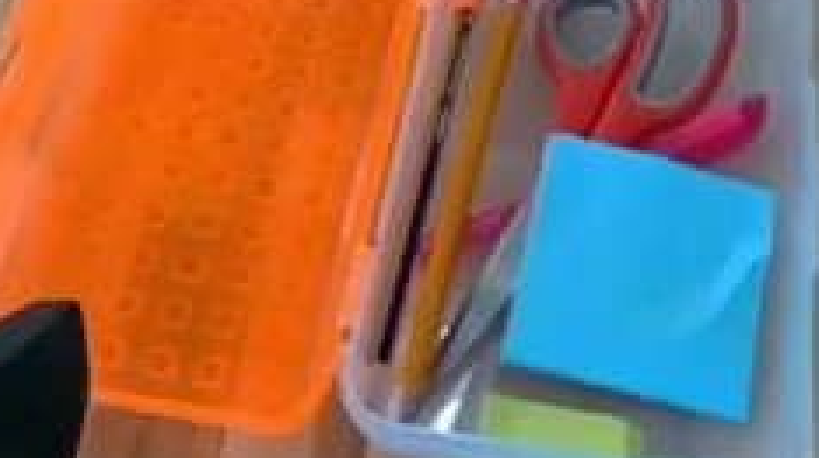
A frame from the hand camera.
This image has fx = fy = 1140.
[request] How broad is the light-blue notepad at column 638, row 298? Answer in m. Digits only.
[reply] 0.076
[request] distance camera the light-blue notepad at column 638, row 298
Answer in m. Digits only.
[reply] 0.355
